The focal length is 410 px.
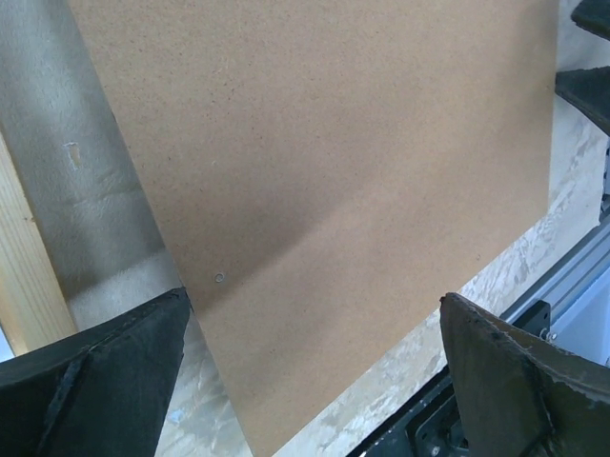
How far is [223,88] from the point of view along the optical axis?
0.547 feet

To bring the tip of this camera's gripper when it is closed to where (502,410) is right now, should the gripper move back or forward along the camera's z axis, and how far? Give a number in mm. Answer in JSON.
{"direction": "back", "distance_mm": 58}

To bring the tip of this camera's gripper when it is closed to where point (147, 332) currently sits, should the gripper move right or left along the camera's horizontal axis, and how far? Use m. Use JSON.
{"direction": "left", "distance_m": 0.047}

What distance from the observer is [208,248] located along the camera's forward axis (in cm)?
18.2

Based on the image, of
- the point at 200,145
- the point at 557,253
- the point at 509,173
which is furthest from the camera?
the point at 557,253

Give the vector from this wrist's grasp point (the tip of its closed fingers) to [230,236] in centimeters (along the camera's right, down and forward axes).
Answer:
(-3.7, -2.2, 3.8)

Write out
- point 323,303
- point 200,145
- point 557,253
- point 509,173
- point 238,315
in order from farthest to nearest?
point 557,253
point 509,173
point 323,303
point 238,315
point 200,145

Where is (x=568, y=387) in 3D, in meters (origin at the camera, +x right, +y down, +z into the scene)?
(0.045, 0.027, 0.065)

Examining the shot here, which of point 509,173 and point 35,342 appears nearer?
point 35,342

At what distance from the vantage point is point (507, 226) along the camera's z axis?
32.0cm

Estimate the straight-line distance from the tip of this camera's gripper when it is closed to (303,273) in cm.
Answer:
6.7

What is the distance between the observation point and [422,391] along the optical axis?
0.33 m

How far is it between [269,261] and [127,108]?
0.295 feet

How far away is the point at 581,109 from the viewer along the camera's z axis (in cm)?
28.7

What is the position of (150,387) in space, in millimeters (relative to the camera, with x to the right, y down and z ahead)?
(-43, 44, 117)

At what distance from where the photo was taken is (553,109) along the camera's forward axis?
310 millimetres

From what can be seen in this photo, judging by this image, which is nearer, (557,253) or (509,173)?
(509,173)

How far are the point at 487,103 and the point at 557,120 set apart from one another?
0.10 meters

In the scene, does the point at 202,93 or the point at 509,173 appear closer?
the point at 202,93

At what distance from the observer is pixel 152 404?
118 mm

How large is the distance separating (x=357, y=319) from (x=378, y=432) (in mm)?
120

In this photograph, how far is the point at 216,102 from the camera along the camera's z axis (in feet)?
0.55

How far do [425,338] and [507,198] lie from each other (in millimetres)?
126

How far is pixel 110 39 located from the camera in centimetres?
14.3

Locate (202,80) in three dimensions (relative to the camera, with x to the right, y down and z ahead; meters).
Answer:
(-0.039, -0.057, 0.161)

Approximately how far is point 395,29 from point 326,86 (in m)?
0.05

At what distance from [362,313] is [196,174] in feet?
0.45
